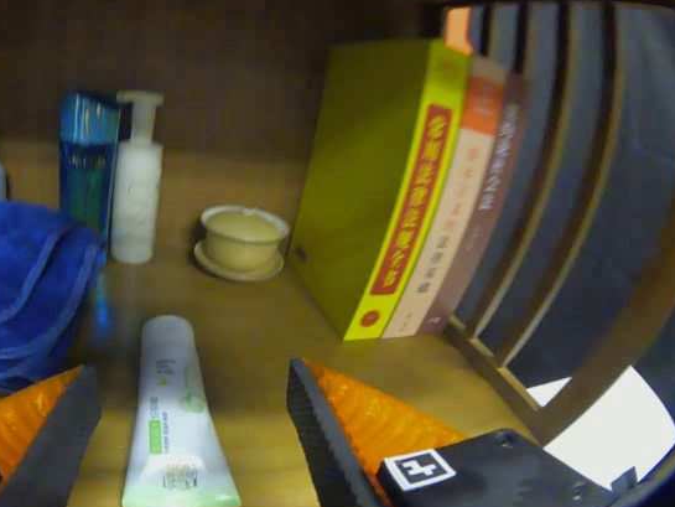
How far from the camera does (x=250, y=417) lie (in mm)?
244

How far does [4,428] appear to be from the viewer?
74 millimetres

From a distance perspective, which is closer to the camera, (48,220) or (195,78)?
(48,220)

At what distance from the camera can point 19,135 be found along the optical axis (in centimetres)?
30.5

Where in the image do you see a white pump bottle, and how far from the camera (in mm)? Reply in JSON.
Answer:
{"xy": [136, 186], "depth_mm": 343}

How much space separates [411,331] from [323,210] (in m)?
0.165

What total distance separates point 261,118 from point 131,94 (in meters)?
0.146

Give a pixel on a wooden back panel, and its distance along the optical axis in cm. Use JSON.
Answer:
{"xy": [186, 37], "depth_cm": 33.2}

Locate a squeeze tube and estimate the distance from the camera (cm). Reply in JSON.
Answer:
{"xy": [174, 422], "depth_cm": 19.0}

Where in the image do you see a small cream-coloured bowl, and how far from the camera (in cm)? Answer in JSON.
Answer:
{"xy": [243, 236], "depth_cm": 37.1}

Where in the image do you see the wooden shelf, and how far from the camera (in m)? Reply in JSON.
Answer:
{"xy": [260, 335], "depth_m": 0.335}

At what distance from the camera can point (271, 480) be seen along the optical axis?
0.656ft

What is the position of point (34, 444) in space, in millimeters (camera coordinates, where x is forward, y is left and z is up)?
(72, 71, -61)

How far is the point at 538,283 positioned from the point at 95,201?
1.324 ft

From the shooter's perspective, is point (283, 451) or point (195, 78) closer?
point (283, 451)

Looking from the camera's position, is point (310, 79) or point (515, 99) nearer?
point (515, 99)

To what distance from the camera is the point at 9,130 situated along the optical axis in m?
0.297

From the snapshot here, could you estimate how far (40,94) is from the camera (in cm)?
29.5

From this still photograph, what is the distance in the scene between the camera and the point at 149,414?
0.189 metres

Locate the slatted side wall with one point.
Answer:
(570, 161)

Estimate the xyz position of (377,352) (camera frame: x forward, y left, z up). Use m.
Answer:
(0.355, -0.040, -0.100)

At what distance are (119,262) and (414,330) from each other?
0.310 m

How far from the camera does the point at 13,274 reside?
0.630ft
